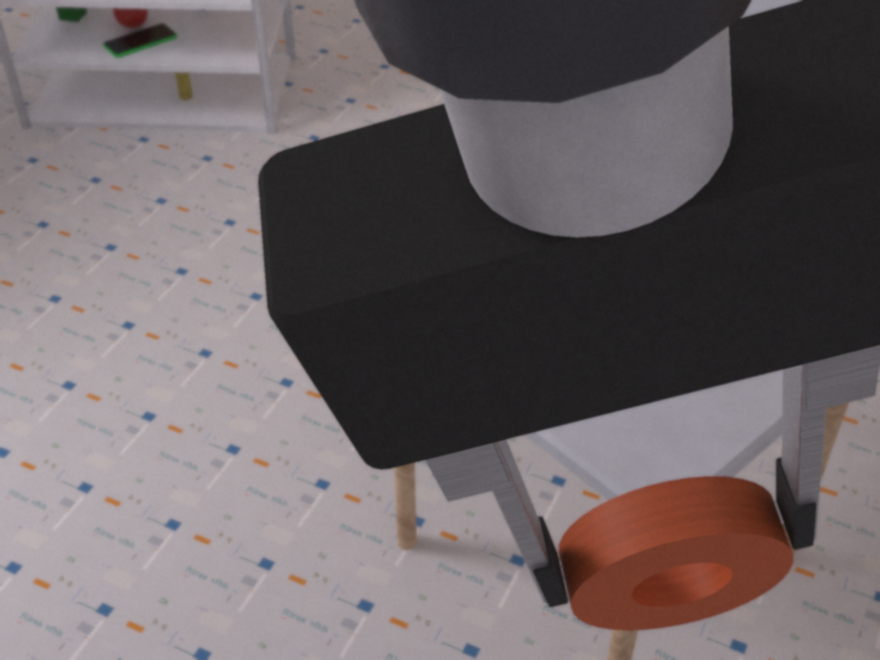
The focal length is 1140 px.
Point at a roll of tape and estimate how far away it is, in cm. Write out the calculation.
Pixel: (669, 540)
Opposite edges: (565, 580), (782, 525)
Span in the image = sqrt((782 - 565)^2 + (580 - 525)^2) = 224 px
Real span: about 6.8 cm
Depth = focal length * real span / span in the image = 1140 * 6.8 / 224 = 34.6 cm
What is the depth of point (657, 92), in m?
0.166
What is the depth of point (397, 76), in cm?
257.2
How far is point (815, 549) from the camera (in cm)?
163.3
